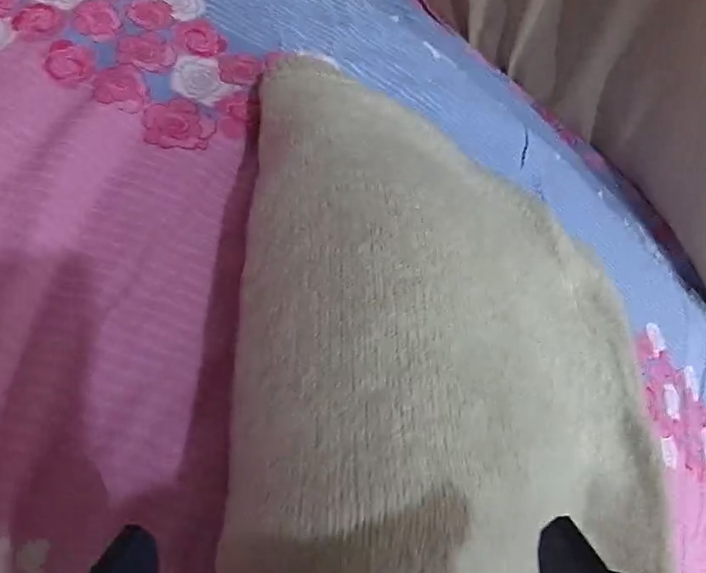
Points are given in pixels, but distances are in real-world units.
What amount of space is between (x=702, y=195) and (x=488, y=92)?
27.3 cm

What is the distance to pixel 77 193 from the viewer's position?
190mm

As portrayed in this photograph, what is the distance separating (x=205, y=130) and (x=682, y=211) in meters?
0.536

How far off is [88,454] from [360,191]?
13.1 centimetres

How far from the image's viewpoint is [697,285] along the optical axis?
59.2cm

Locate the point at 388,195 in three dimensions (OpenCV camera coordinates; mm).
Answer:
(13, -33, 188)

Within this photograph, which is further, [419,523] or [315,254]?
[315,254]

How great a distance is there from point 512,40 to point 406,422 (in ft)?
1.601

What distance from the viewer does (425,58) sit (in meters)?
0.388

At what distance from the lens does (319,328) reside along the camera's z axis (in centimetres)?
15.1

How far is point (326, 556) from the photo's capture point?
0.113 metres

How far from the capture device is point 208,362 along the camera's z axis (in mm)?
191

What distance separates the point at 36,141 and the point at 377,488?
7.54 inches

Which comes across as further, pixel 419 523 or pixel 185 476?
pixel 185 476

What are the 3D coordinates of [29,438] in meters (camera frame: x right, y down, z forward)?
(-0.106, 0.045, 0.142)

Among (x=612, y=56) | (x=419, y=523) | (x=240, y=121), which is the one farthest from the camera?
(x=612, y=56)

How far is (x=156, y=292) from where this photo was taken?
19.2 centimetres

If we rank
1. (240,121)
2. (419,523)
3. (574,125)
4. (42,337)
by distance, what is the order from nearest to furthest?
(419,523) < (42,337) < (240,121) < (574,125)

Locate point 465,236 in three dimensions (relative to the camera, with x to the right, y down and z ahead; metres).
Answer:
(0.043, -0.020, 0.199)

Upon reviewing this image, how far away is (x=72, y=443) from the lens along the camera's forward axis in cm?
15.0

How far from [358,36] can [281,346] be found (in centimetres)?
28.4

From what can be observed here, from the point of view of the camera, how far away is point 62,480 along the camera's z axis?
0.143 meters

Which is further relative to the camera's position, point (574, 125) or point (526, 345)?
point (574, 125)
